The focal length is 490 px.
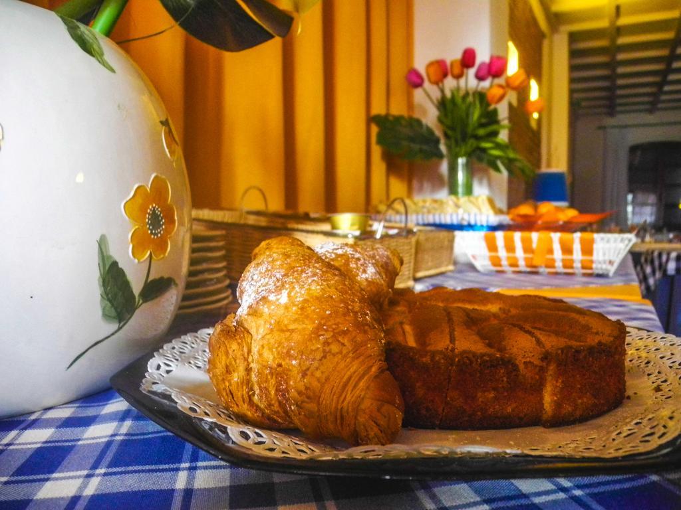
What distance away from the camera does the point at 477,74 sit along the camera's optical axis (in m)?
2.23

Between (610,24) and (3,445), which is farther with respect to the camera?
(610,24)

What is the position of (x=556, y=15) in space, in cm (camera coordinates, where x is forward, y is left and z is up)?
(365, -163, 180)

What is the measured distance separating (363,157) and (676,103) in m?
3.44

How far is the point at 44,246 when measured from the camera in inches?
14.0

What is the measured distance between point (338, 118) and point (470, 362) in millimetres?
1861

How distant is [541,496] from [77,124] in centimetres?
41

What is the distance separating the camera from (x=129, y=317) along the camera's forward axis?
1.40 ft

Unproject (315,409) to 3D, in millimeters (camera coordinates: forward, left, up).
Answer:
(296, 15, -94)

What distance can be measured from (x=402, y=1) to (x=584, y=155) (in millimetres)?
7612

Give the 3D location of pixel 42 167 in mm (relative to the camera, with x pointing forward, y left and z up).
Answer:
(353, 217, 64)

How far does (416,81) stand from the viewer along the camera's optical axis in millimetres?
2332

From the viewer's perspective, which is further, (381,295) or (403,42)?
(403,42)

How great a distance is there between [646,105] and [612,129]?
150 inches

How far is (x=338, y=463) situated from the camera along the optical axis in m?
0.24

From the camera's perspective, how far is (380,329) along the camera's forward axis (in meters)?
0.33

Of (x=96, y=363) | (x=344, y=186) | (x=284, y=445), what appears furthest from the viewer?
(x=344, y=186)

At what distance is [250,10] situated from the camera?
1.71 feet

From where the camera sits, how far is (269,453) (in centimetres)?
26

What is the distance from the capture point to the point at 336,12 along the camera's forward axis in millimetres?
2037

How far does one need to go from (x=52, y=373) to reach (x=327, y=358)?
0.25m

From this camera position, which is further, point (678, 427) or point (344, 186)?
point (344, 186)

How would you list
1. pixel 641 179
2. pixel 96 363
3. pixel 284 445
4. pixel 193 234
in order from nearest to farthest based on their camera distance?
pixel 284 445 < pixel 96 363 < pixel 193 234 < pixel 641 179
